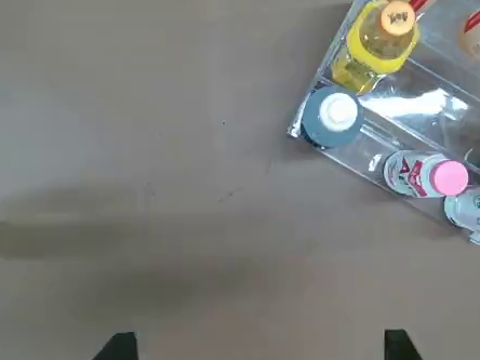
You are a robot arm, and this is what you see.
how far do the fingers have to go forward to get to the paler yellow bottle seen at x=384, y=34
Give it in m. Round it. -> 0.21 meters along the approach axis.
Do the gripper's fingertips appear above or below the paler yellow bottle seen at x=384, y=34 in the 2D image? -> The gripper's fingertips appear below the paler yellow bottle seen at x=384, y=34 in the 2D image.
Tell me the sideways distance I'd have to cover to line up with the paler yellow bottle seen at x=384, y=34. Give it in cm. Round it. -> Should be 9 centimeters right.
